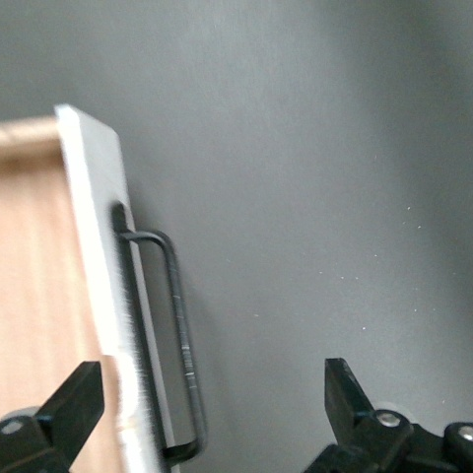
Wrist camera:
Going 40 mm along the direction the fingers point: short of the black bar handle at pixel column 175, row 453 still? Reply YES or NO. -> YES
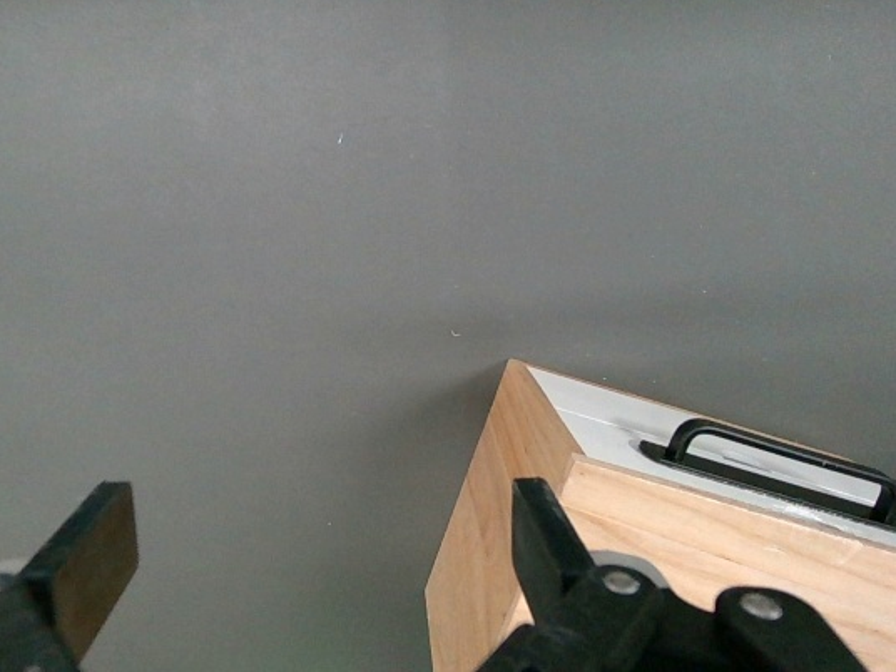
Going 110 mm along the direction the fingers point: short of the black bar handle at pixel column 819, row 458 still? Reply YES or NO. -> YES
